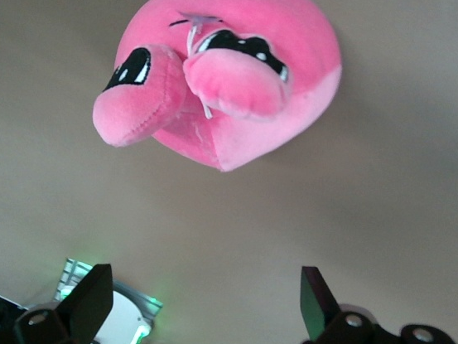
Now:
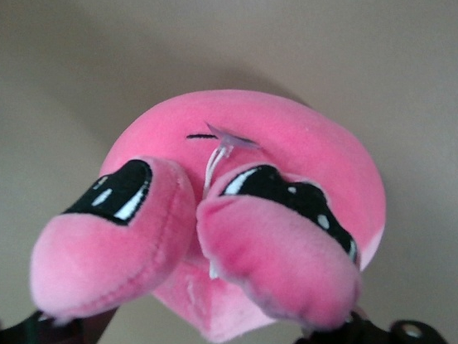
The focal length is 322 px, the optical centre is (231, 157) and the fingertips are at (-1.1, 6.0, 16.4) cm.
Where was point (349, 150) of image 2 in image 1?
[297, 9]
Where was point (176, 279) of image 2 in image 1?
[187, 129]
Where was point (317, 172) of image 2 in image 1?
[268, 31]
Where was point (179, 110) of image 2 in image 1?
[159, 6]
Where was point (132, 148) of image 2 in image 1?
[132, 42]
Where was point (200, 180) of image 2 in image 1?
[184, 53]
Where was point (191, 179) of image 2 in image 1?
[178, 53]
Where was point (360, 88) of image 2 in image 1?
out of view
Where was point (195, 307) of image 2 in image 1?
[203, 144]
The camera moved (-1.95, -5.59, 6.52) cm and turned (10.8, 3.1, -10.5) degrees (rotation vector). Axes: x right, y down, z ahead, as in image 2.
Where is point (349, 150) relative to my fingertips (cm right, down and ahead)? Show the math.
Match in image 1: (297, 9)
Lens distortion: small
With the camera's turn undone = (297, 9) rotated by (-10.8, -3.1, 10.5) degrees = (294, 90)
Parallax in y = 90 - 150 = -60 px
Pixels from centre = 90 - 157 = -67 px
Depth = (focal length × move down - pixels from centre × move ahead) / parallax = (322 × (-5.59) - (-67) × 6.52) / (-60) = (-1799.98 - (-436.84)) / (-60) = -1363.14 / (-60) = 22.7 cm
Right of the camera = (x - centre x) × depth / focal length = (349 - 231) × 22.7 / 322 = 8.3 cm
Down from the camera = (y - centre y) × depth / focal length = (150 - 157) × 22.7 / 322 = -0.5 cm
Offset = (right, down, depth) - fingertips = (8.3, -0.5, 22.7) - (-1.1, 6.0, 16.4) = (9.4, -6.5, 6.3) cm
Would the fingertips close on that exact spot? no
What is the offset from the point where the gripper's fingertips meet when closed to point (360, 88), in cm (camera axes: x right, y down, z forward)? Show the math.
Match in image 1: out of view, so can't triangulate
Estimated depth ≈ 23.6 cm
Right of the camera = (x - centre x) × depth / focal length = (360 - 231) × 23.6 / 322 = 9.5 cm
Down from the camera = (y - centre y) × depth / focal length = (88 - 157) × 23.6 / 322 = -5.1 cm
Offset = (right, down, depth) - fingertips = (9.5, -5.1, 23.6) - (-1.1, 6.0, 16.4) = (10.6, -11.1, 7.2) cm
Would the fingertips close on that exact spot? no
